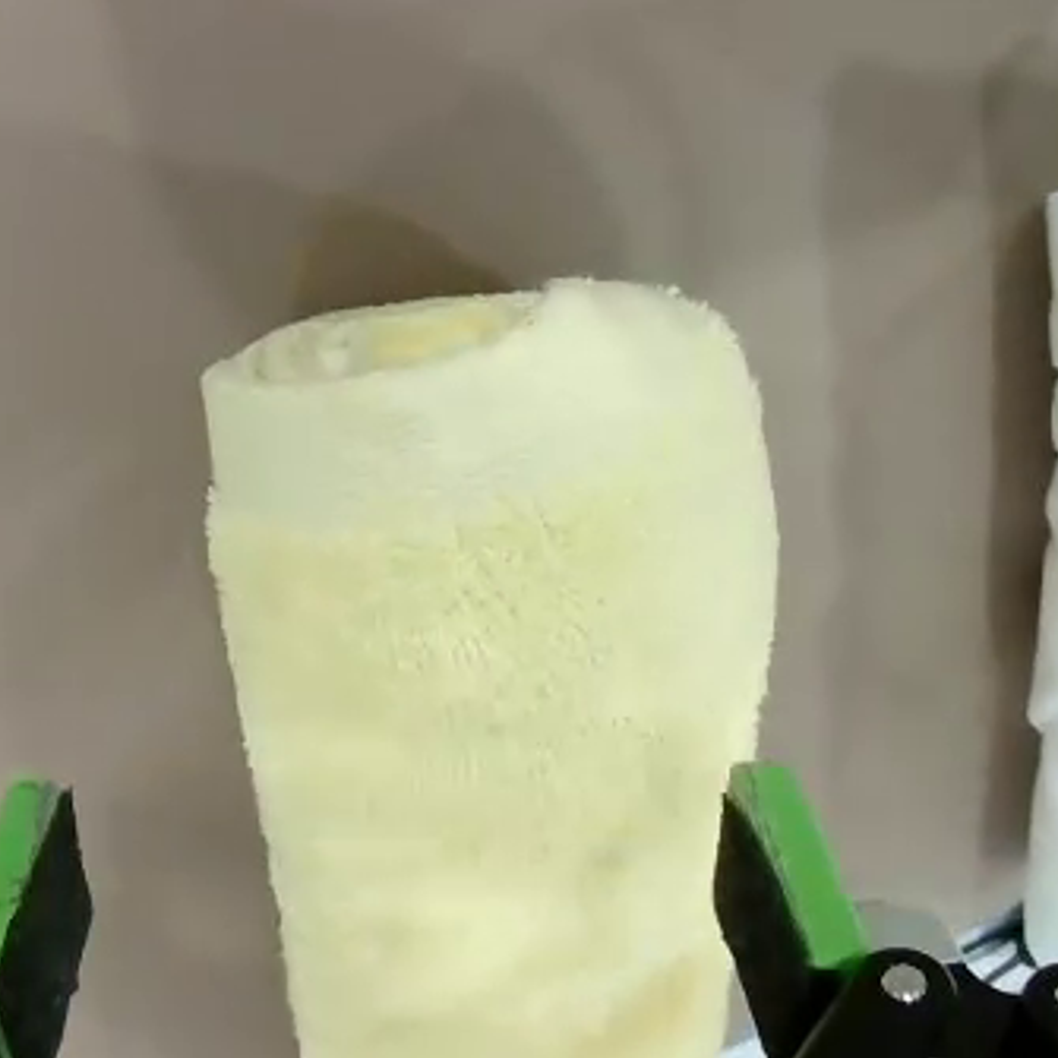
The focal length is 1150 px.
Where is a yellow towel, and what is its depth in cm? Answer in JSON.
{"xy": [494, 529], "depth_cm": 14.4}
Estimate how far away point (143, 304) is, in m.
0.179
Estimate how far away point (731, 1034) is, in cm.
27.0
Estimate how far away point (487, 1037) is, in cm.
17.1
